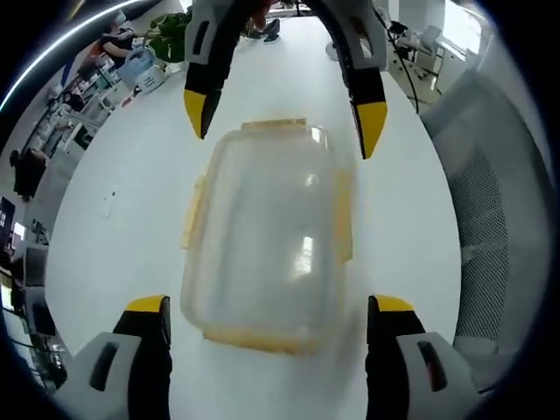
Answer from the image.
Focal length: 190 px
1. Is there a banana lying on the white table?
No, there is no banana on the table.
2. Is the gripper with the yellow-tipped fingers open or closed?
Open
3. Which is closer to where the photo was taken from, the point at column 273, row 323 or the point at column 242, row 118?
point at column 273, row 323
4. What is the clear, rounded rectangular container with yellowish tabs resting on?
A white table
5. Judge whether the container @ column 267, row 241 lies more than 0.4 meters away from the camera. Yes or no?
No
